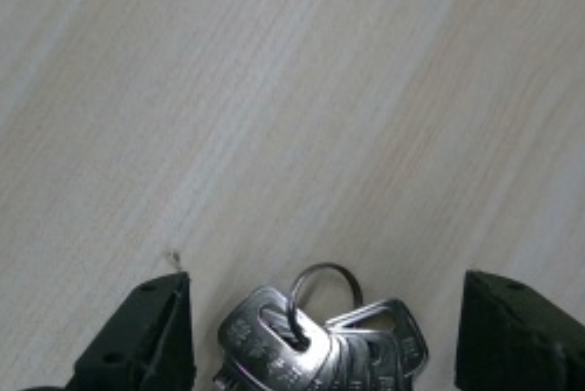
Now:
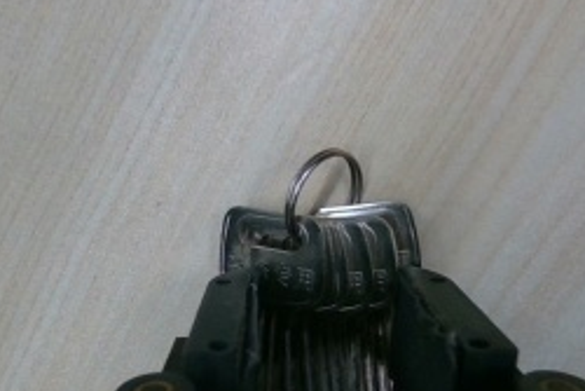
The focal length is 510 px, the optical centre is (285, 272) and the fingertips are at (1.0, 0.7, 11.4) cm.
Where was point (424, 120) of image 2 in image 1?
[418, 249]
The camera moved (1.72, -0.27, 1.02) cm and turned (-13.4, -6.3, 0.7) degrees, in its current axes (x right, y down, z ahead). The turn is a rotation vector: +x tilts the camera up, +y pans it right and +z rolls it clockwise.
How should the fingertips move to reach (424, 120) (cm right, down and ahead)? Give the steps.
In image 1: (418, 249)
Lens distortion: small
Corrected for the turn = (418, 249) rotated by (13.4, 6.3, -0.7) degrees = (486, 120)
Disparity in x = 486 - 424 = 62 px
Pixels from centre = 486 - 285 = 201 px
Depth = (focal length * move right - pixels from centre * move ahead) / disparity = (510 * 1.72 - 201 * 1.02) / 62 = (877.2 - 205.02) / 62 = 672.18 / 62 = 10.8 cm
Right of the camera = (x - centre x) * depth / focal length = (424 - 285) * 10.8 / 510 = 2.9 cm
Down from the camera = (y - centre y) * depth / focal length = (120 - 272) * 10.8 / 510 = -3.2 cm
Offset = (right, down, depth) - fingertips = (2.9, -3.2, 10.8) - (1.0, 0.7, 11.4) = (1.9, -3.9, -0.6) cm
Would the fingertips close on that exact spot? no
